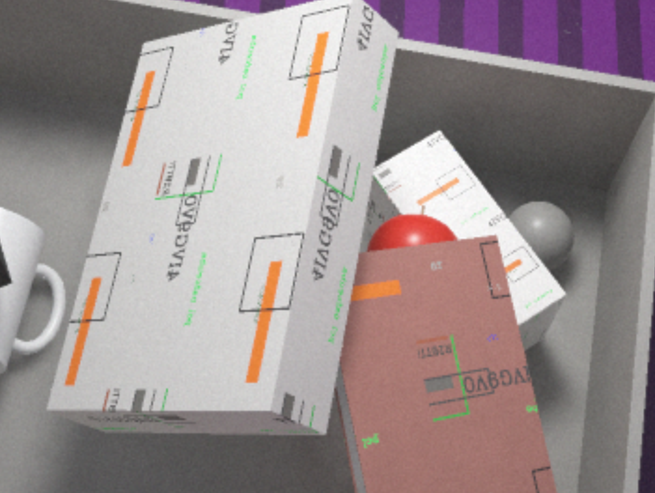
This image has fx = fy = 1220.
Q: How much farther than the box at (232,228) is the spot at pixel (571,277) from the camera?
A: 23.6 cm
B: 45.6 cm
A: A
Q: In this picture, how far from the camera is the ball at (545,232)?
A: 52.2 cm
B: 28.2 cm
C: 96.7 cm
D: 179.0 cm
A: C
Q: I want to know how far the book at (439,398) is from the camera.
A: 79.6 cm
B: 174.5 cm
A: A
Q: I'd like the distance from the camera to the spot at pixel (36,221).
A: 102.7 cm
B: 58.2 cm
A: A
